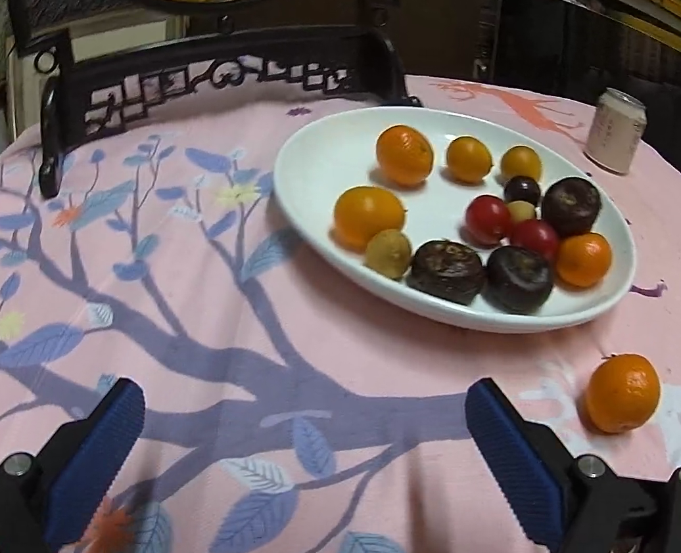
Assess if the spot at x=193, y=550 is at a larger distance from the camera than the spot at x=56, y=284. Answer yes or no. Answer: No
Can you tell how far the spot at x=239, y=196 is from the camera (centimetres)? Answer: 28.1 cm or so.
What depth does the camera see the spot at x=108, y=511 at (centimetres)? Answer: It's 12.0 cm away.
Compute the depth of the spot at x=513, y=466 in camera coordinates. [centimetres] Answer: 8.5 cm.
